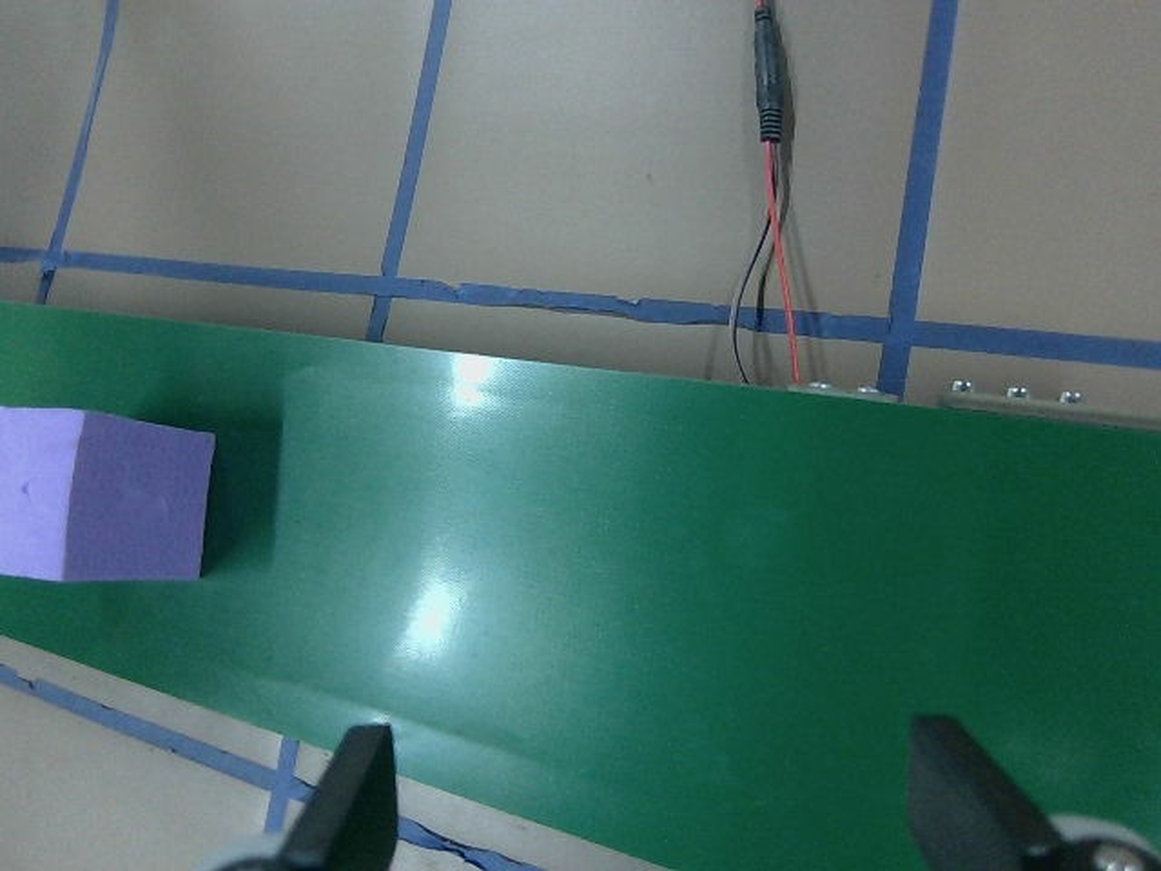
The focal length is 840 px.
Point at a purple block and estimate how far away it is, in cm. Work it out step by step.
Position in the image: (102, 490)
Edge pixels: (102, 579), (107, 414)
Size in the image = √((107 − 102)² + (579 − 414)²) = 165 px
Physical size ≈ 5.9 cm
Depth = focal length × physical size / size in the image = 840 × 5.9 / 165 = 30.0 cm
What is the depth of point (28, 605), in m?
0.372
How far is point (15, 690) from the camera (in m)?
0.464
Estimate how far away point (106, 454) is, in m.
0.300
